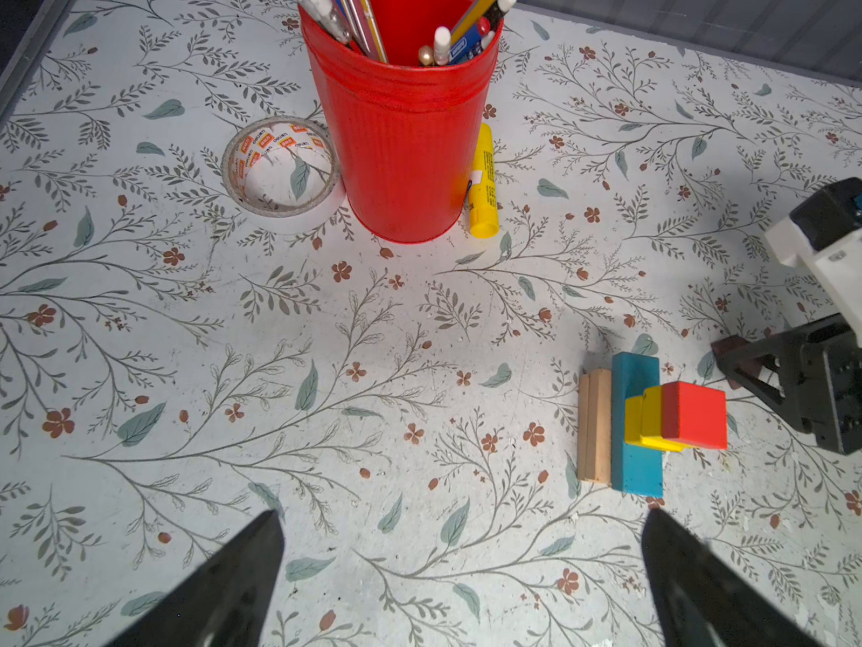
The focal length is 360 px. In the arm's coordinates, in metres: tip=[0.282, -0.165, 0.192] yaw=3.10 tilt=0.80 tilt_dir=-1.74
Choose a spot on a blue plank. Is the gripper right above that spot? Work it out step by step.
Blue plank: pixel (635, 369)
Where the gripper would land: (426, 484)
Gap right in the picture ≈ 0.147 m
Gap up in the picture ≈ 0.071 m
Picture right, in the arm's axes = (cos(yaw), sin(yaw)) = (cos(3.10), sin(3.10)) = (-0.999, 0.042)
Picture up, in the arm's axes = (-sin(yaw), cos(yaw)) = (-0.042, -0.999)
Move = gap right × picture right + gap up × picture up = 0.147 × (-0.999, 0.042) + 0.071 × (-0.042, -0.999) = (-0.150, -0.065) m
New position = tip + move = (0.282, -0.165) + (-0.150, -0.065) = (0.132, -0.230) m
Length of the move = √((-0.150)² + (-0.065)²) = 0.163 m
Lined up (within 0.02 m)? 0.163 ≥ 0.02, so no
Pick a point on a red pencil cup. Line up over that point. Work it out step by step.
Red pencil cup: pixel (402, 113)
Where the gripper would land: (426, 484)
Gap right in the picture ≈ -0.023 m
Gap up in the picture ≈ 0.178 m
Picture right, in the arm's axes = (cos(yaw), sin(yaw)) = (cos(3.10), sin(3.10)) = (-0.999, 0.042)
Picture up, in the arm's axes = (-sin(yaw), cos(yaw)) = (-0.042, -0.999)
Move = gap right × picture right + gap up × picture up = -0.023 × (-0.999, 0.042) + 0.178 × (-0.042, -0.999) = (0.016, -0.179) m
New position = tip + move = (0.282, -0.165) + (0.016, -0.179) = (0.298, -0.344) m
Length of the move = √(0.016² + (-0.179)²) = 0.180 m
Lined up already (within 0.02 m)? 0.180 ≥ 0.02, so no
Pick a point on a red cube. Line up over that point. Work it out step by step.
Red cube: pixel (693, 405)
Where the gripper would land: (426, 484)
Gap right in the picture ≈ 0.142 m
Gap up in the picture ≈ 0.041 m
Picture right, in the arm's axes = (cos(yaw), sin(yaw)) = (cos(3.10), sin(3.10)) = (-0.999, 0.042)
Picture up, in the arm's axes = (-sin(yaw), cos(yaw)) = (-0.042, -0.999)
Move = gap right × picture right + gap up × picture up = 0.142 × (-0.999, 0.042) + 0.041 × (-0.042, -0.999) = (-0.144, -0.035) m
New position = tip + move = (0.282, -0.165) + (-0.144, -0.035) = (0.138, -0.200) m
Length of the move = √((-0.144)² + (-0.035)²) = 0.148 m
Lined up already (within 0.02 m)? 0.148 ≥ 0.02, so no
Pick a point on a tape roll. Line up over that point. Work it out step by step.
Tape roll: pixel (279, 165)
Where the gripper would land: (426, 484)
Gap right in the picture ≈ -0.134 m
Gap up in the picture ≈ 0.245 m
Picture right, in the arm's axes = (cos(yaw), sin(yaw)) = (cos(3.10), sin(3.10)) = (-0.999, 0.042)
Picture up, in the arm's axes = (-sin(yaw), cos(yaw)) = (-0.042, -0.999)
Move = gap right × picture right + gap up × picture up = -0.134 × (-0.999, 0.042) + 0.245 × (-0.042, -0.999) = (0.124, -0.250) m
New position = tip + move = (0.282, -0.165) + (0.124, -0.250) = (0.406, -0.415) m
Length of the move = √(0.124² + (-0.250)²) = 0.279 m
Lined up already (within 0.02 m)? 0.279 ≥ 0.02, so no
